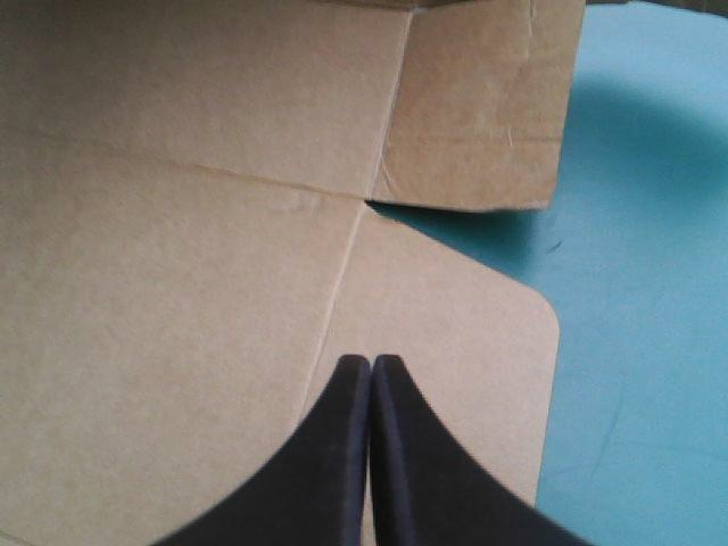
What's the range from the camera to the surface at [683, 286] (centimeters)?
approximately 23.3 cm

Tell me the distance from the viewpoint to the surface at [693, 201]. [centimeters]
approximately 24.7 cm

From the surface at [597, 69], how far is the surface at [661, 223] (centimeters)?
approximately 8.8 cm

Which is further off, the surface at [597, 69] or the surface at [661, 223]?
the surface at [597, 69]

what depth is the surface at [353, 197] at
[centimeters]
approximately 26.7 cm

